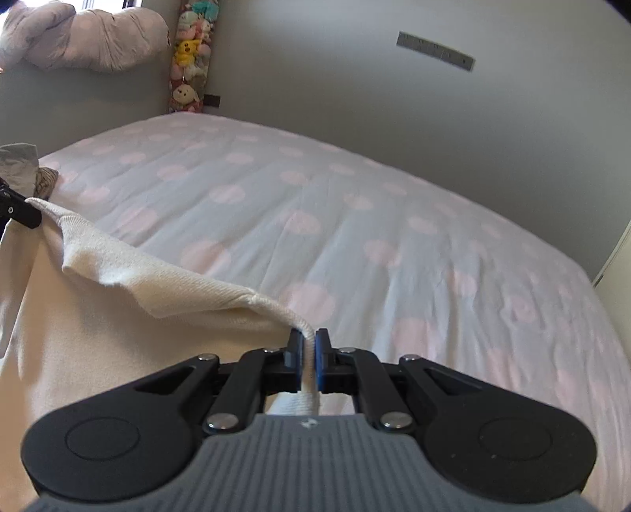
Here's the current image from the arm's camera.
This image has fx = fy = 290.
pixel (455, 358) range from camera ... 13.3 in
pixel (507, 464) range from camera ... 1.4 in
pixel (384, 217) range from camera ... 23.5 in
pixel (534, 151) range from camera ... 48.6 in
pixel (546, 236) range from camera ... 56.2 in
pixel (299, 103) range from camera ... 63.6 in
